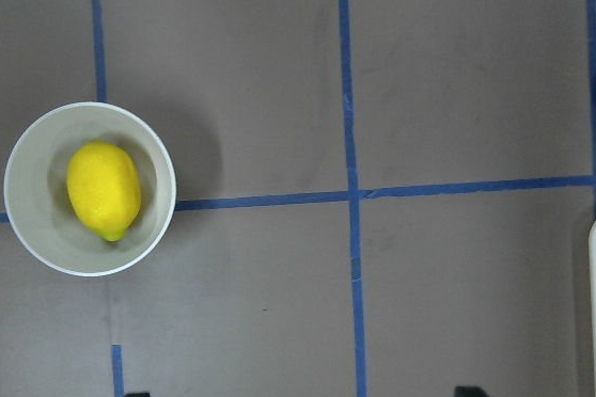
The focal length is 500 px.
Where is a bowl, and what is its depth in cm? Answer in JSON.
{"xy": [45, 224], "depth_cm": 46.8}
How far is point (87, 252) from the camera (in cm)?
48.2
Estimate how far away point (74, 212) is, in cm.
49.4
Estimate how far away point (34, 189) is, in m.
0.465
